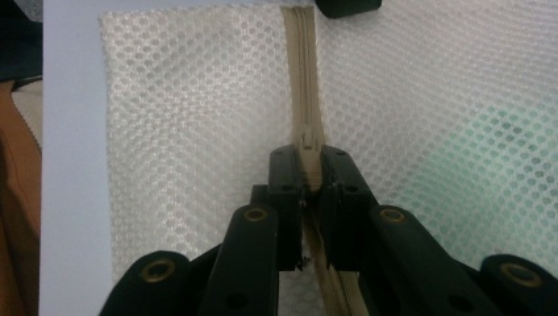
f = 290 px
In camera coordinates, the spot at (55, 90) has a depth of 0.122 metres.
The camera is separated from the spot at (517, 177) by 0.114 metres.
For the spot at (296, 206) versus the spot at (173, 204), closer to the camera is the spot at (296, 206).
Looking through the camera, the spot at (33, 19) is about 0.309 metres away.
